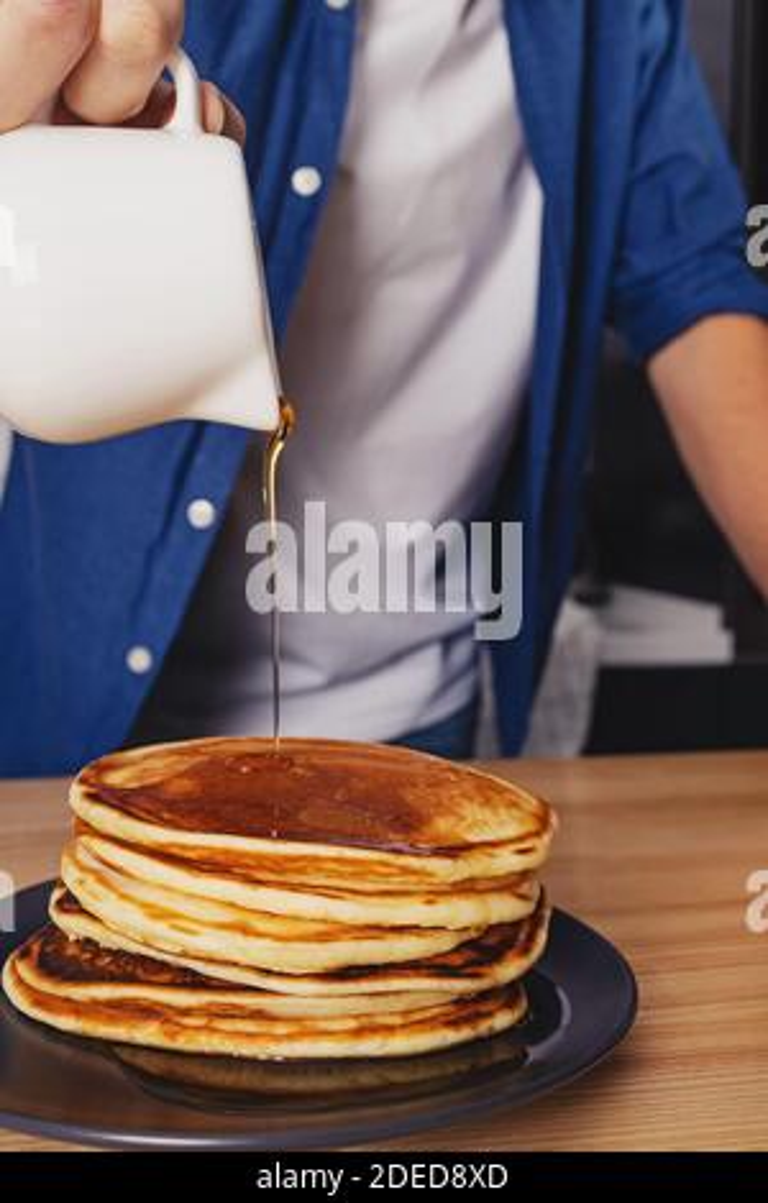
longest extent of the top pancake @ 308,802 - 14 centimetres
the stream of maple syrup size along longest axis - 11 centimetres
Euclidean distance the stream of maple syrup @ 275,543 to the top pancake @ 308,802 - 11 centimetres
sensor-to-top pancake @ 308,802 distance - 81 centimetres
